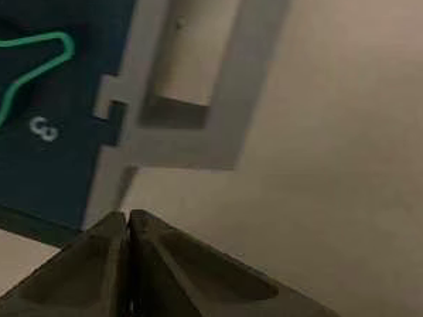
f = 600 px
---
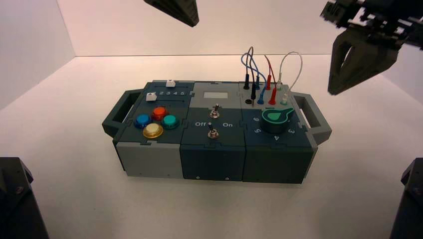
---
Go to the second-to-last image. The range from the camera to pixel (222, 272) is 102 millimetres.
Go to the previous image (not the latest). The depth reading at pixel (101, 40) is 197 millimetres.
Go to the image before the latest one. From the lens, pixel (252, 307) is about 89 millimetres away.
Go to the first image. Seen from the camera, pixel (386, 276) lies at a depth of 321 millimetres.
